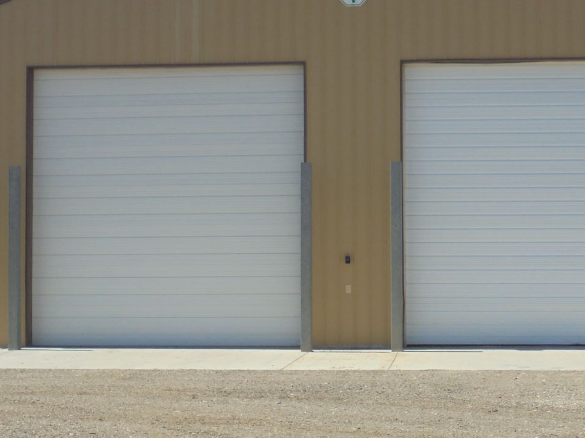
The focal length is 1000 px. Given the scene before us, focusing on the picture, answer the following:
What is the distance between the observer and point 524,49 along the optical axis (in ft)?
43.6

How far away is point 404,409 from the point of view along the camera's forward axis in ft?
29.6

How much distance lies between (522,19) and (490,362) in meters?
4.65

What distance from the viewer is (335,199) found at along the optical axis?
13475 mm

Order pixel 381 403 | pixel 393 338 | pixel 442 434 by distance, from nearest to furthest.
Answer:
1. pixel 442 434
2. pixel 381 403
3. pixel 393 338

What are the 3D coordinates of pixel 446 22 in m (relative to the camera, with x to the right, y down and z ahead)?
(2.09, -2.67, 13.39)

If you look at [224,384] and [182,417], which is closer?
[182,417]

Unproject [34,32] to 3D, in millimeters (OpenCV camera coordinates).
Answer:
(-3619, -2635, 14218)

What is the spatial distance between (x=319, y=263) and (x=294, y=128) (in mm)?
1899

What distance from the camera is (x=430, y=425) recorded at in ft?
27.3

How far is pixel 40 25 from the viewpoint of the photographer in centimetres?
1421

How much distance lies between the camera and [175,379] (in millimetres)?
11058

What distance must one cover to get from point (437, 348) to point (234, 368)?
301 centimetres

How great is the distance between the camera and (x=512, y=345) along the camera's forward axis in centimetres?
1347

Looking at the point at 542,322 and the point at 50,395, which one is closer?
the point at 50,395

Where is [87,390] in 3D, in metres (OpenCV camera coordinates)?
(-2.07, 1.73, 10.37)

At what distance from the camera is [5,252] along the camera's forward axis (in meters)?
14.2

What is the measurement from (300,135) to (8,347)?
498 cm

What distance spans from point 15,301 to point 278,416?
6381mm

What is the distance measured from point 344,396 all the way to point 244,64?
5705 mm

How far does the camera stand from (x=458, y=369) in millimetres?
11529

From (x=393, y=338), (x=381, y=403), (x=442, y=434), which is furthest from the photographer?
(x=393, y=338)
